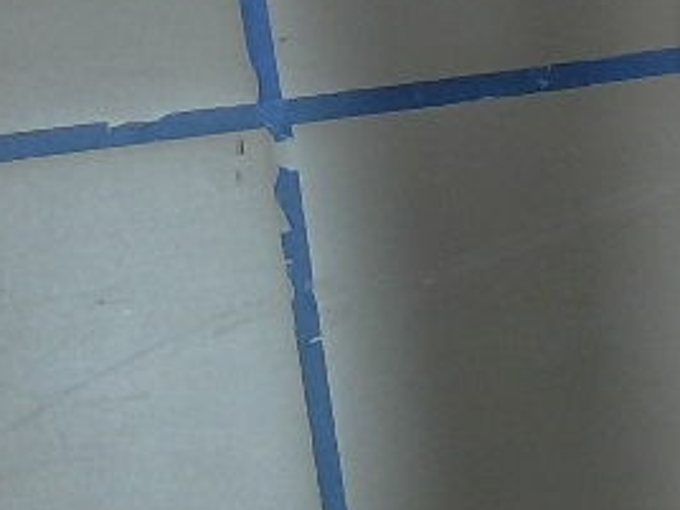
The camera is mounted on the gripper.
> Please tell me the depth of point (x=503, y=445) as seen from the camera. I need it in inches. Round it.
Maybe 19 inches.
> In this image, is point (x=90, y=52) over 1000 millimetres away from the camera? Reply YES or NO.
NO.
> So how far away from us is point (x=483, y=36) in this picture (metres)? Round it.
That's 0.44 metres.
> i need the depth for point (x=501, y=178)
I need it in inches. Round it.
18 inches.
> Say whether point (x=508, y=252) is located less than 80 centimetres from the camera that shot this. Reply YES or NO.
YES.
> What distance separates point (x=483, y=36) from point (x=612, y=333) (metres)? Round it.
They're about 0.13 metres apart.
